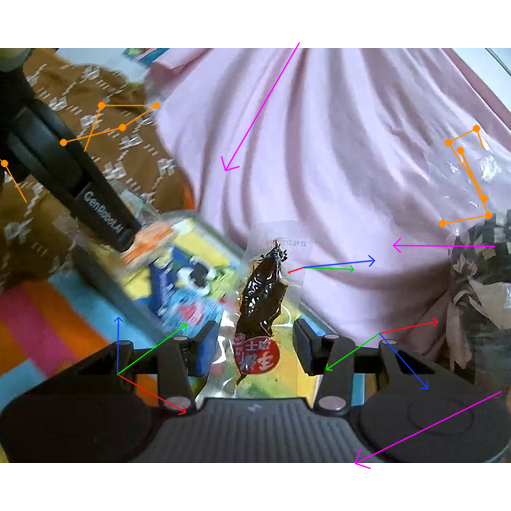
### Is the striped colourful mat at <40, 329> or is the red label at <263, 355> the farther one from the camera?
The striped colourful mat.

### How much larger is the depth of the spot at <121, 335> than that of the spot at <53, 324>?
1.8 inches.

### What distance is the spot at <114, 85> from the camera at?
13.7 inches.

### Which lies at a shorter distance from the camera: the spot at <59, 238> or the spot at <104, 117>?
The spot at <59, 238>.

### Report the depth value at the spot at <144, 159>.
13.4 inches.

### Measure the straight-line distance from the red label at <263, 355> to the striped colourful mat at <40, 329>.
8.2 inches.

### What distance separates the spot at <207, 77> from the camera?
18.5 inches.

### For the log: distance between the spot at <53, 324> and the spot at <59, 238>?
3.9 inches.

